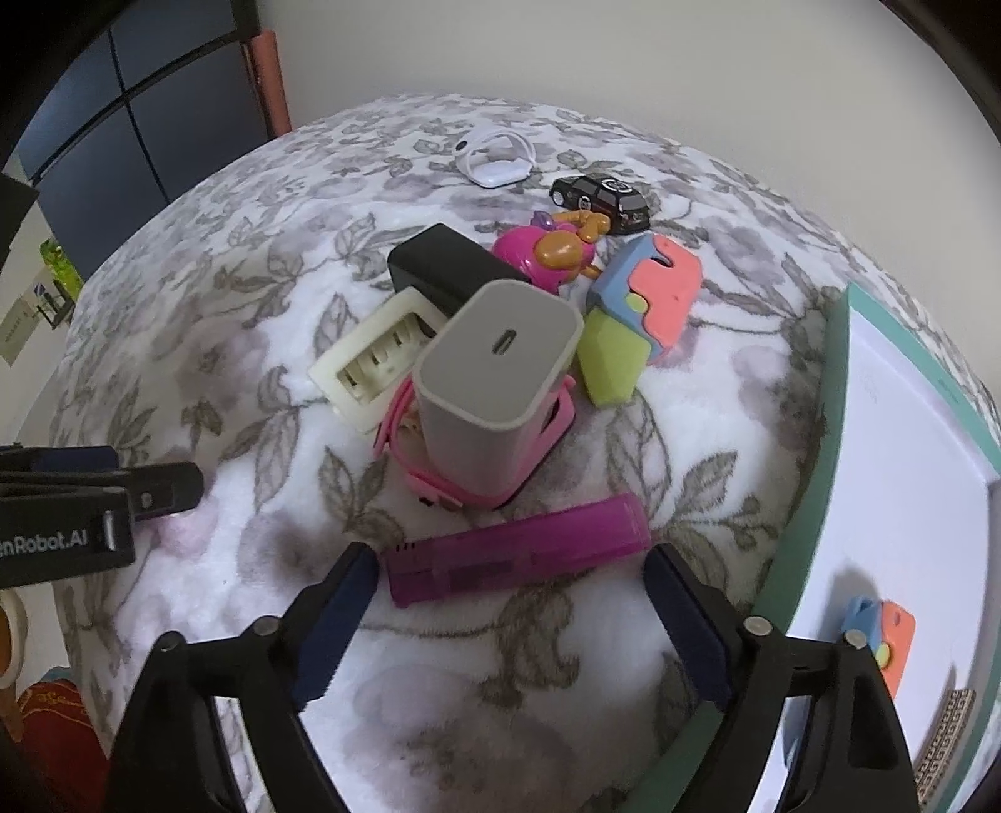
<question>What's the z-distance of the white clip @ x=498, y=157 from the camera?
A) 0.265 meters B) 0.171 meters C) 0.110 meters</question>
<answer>A</answer>
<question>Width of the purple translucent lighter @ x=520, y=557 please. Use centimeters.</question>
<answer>2.0 centimeters.</answer>
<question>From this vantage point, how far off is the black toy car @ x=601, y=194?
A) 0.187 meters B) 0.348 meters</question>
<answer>A</answer>
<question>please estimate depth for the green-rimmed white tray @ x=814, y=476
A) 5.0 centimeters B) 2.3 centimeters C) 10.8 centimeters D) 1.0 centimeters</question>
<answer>C</answer>
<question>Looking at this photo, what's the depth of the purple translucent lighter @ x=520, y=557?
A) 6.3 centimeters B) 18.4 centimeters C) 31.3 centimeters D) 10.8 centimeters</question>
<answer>D</answer>
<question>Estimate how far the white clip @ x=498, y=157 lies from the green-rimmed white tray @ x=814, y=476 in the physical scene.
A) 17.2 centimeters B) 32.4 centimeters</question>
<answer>B</answer>
